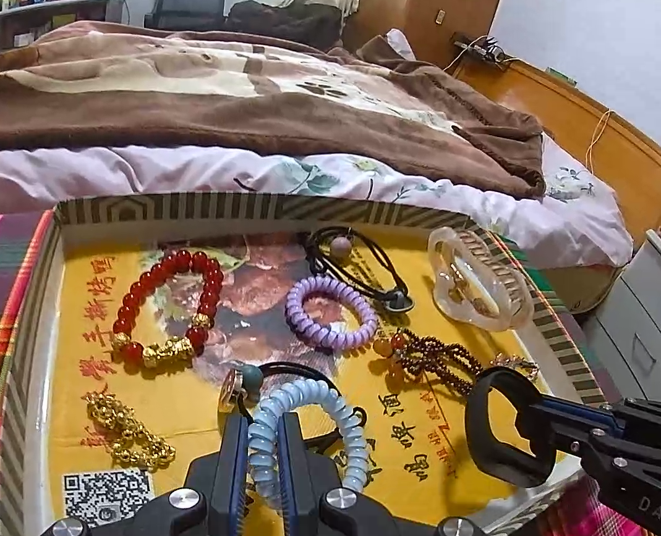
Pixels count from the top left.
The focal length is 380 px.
1. Which of the point at x=433, y=391 and the point at x=495, y=460 is the camera farther from?
A. the point at x=495, y=460
B. the point at x=433, y=391
B.
2. Distance, the point at x=433, y=391 to the point at x=494, y=196?
A. 100.0 cm
B. 61.5 cm
B.
3. How far into the scene is the point at x=341, y=52, counting from the camera?
A. 107.1 cm
B. 174.9 cm
B.
4. which one is more distant the point at x=54, y=244 or the point at x=494, y=196
A. the point at x=54, y=244
B. the point at x=494, y=196
B.
